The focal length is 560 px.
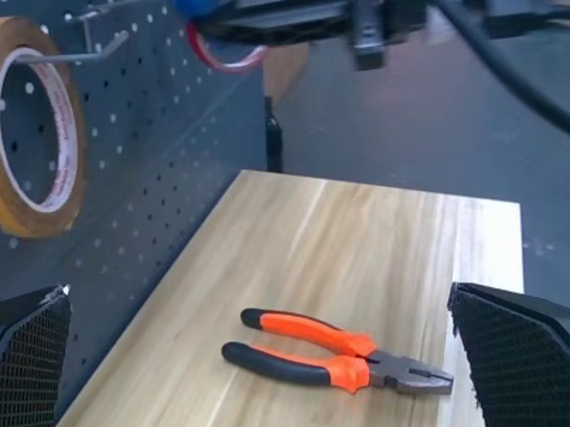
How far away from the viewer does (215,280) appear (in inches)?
18.47

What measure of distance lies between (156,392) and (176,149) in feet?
0.670

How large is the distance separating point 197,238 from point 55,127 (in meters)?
0.237

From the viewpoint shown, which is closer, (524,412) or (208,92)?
(524,412)

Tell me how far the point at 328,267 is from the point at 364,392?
0.134 meters

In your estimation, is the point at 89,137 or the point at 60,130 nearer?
the point at 60,130

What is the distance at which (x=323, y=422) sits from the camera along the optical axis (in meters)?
0.352

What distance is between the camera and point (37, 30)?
26.1 cm

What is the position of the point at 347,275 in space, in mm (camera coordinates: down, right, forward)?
(52, 51, 477)

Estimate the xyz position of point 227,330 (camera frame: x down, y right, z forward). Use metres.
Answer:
(0.089, -0.044, 0.421)

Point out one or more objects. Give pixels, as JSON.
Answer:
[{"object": "bare hook", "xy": [88, 55]}]

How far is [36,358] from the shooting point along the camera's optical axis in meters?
0.079

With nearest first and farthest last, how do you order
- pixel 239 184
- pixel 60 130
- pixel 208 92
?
pixel 60 130
pixel 208 92
pixel 239 184

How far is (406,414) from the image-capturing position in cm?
35.8

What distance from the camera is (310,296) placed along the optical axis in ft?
1.488

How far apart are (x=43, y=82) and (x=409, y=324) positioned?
30.4 cm

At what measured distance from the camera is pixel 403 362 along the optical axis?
378mm

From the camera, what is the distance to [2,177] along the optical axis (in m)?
0.218
